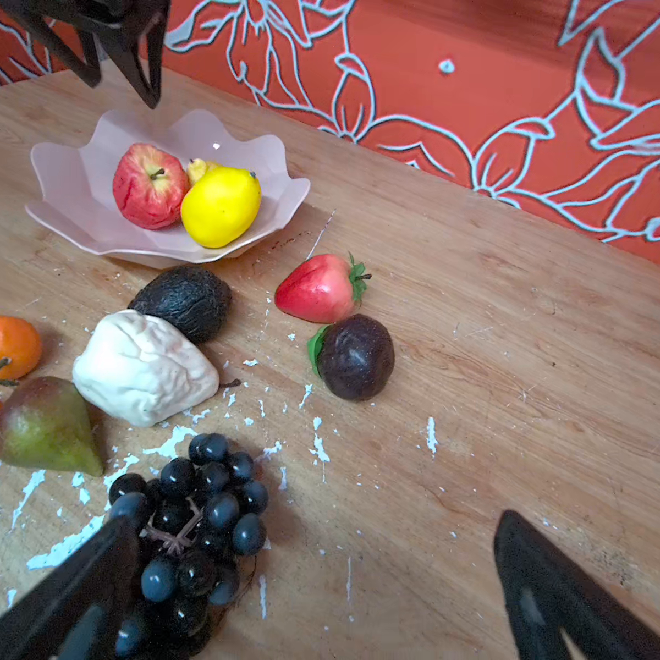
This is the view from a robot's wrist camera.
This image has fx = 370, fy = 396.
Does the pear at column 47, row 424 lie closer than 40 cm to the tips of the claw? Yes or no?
Yes.

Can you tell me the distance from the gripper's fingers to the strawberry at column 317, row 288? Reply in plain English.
The distance from the fingertips to the strawberry at column 317, row 288 is 24.0 cm.

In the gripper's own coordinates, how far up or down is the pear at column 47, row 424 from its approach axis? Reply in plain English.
The gripper's vertical error to the pear at column 47, row 424, expressed in its own frame, is 5.5 cm down.

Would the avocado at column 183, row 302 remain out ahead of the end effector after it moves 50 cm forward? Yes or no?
No.

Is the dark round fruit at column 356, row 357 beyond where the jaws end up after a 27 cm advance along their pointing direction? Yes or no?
No.

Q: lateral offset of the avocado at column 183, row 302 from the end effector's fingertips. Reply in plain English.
The lateral move that lines the hand up with the avocado at column 183, row 302 is 10.2 cm left.

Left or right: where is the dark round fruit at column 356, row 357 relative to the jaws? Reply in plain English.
To grasp the dark round fruit at column 356, row 357, the jaws have to slide right.

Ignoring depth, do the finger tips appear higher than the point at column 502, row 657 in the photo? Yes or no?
Yes.

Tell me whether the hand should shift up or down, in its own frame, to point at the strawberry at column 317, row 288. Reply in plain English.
For pointing at the strawberry at column 317, row 288, the required vertical shift in the tool frame is down.

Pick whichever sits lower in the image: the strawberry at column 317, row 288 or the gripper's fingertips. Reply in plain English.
In the image, the gripper's fingertips appear lower than the strawberry at column 317, row 288.

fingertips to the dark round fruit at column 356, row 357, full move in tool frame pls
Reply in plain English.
In the end effector's own frame, reaching the dark round fruit at column 356, row 357 takes a move of 2.6 cm right, 5.1 cm down and 16.3 cm forward.

